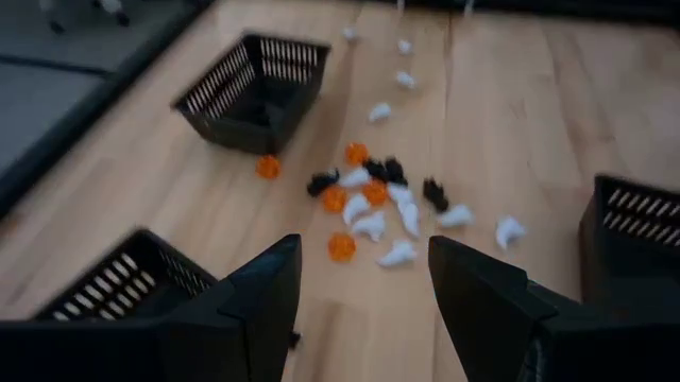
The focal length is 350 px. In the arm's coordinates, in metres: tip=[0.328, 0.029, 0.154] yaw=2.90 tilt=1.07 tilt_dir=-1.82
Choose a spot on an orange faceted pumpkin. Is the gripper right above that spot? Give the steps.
Orange faceted pumpkin: pixel (341, 243)
Going straight down, the gripper lands at: (359, 380)
Error right in the image ≈ -0.012 m
Error up in the image ≈ 0.103 m
Image right, in the arm's axes = (cos(yaw), sin(yaw)) = (cos(2.90), sin(2.90)) = (-0.971, 0.239)
Image up, in the arm's axes = (-sin(yaw), cos(yaw)) = (-0.239, -0.971)
Move = error right · image right + error up · image up = -0.012 · (-0.971, 0.239) + 0.103 · (-0.239, -0.971) = (-0.013, -0.103) m
Goal = tip + move = (0.328, 0.029) + (-0.013, -0.103) = (0.315, -0.074) m
Length of the move = √((-0.013)² + (-0.103)²) = 0.104 m
Lined up (within 0.02 m)? 0.104 ≥ 0.02, so no
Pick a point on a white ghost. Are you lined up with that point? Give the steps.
White ghost: pixel (369, 226)
Going straight down, the gripper lands at: (359, 380)
Error right in the image ≈ 0.012 m
Error up in the image ≈ 0.118 m
Image right, in the arm's axes = (cos(yaw), sin(yaw)) = (cos(2.90), sin(2.90)) = (-0.971, 0.239)
Image up, in the arm's axes = (-sin(yaw), cos(yaw)) = (-0.239, -0.971)
Move = error right · image right + error up · image up = 0.012 · (-0.971, 0.239) + 0.118 · (-0.239, -0.971) = (-0.040, -0.112) m
Goal = tip + move = (0.328, 0.029) + (-0.040, -0.112) = (0.288, -0.083) m
Length of the move = √((-0.040)² + (-0.112)²) = 0.119 m
Lined up (within 0.02 m)? 0.119 ≥ 0.02, so no
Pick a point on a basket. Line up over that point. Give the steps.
Basket: pixel (244, 105)
Going straight down, the gripper lands at: (359, 380)
Error right in the image ≈ -0.126 m
Error up in the image ≈ 0.291 m
Image right, in the arm's axes = (cos(yaw), sin(yaw)) = (cos(2.90), sin(2.90)) = (-0.971, 0.239)
Image up, in the arm's axes = (-sin(yaw), cos(yaw)) = (-0.239, -0.971)
Move = error right · image right + error up · image up = -0.126 · (-0.971, 0.239) + 0.291 · (-0.239, -0.971) = (0.053, -0.313) m
Goal = tip + move = (0.328, 0.029) + (0.053, -0.313) = (0.381, -0.284) m
Length of the move = √(0.053² + (-0.313)²) = 0.317 m
Lined up already (within 0.02 m)? 0.317 ≥ 0.02, so no
